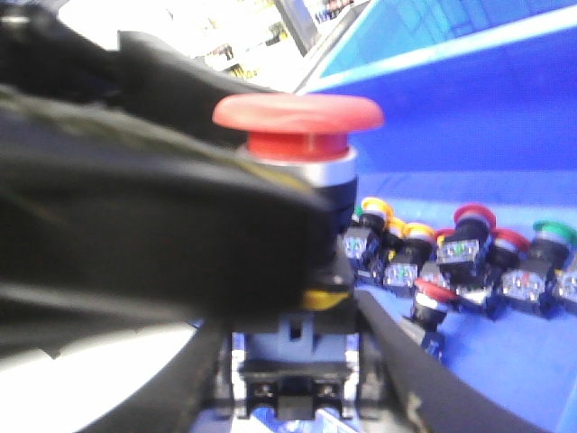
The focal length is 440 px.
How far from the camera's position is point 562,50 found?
13.77 inches

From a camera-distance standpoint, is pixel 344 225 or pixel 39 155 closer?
pixel 39 155

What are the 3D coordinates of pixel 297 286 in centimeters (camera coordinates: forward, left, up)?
(8.9, -0.2, -1.6)

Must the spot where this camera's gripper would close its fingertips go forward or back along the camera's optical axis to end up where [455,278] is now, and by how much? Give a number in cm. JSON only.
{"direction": "forward", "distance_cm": 27.1}

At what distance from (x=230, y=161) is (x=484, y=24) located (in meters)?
0.782

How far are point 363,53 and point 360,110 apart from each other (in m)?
0.604

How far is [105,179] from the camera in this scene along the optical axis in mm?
77

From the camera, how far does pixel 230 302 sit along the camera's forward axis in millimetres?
85

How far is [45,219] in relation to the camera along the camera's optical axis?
79 mm

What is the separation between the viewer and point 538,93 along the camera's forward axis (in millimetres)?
391

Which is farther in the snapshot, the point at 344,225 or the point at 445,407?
the point at 344,225

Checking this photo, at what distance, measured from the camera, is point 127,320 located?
81mm

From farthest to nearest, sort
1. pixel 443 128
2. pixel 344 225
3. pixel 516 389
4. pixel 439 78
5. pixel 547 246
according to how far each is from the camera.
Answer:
pixel 443 128 → pixel 439 78 → pixel 547 246 → pixel 516 389 → pixel 344 225

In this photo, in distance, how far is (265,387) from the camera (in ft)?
0.241

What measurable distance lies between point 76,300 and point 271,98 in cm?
5.3

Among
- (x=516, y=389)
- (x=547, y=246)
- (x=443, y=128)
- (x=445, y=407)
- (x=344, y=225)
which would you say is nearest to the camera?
(x=445, y=407)

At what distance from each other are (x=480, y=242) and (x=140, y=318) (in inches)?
14.23

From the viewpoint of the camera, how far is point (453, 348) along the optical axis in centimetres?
39.0

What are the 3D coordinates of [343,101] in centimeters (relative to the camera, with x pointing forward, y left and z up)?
(9.2, -1.2, 2.2)

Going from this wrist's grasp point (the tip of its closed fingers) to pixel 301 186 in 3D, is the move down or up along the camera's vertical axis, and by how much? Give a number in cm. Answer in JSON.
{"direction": "up", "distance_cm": 3.6}

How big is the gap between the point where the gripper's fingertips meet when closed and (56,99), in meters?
0.094

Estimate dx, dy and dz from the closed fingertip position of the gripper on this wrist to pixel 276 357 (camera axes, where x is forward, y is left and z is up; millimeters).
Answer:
(-34, 5, 4)

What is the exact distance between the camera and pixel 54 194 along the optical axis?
0.253ft

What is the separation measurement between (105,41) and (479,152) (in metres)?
0.448

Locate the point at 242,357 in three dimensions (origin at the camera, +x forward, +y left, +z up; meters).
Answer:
(0.090, 0.009, -0.030)

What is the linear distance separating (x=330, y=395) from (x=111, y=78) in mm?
104

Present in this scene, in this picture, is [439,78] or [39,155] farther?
[439,78]
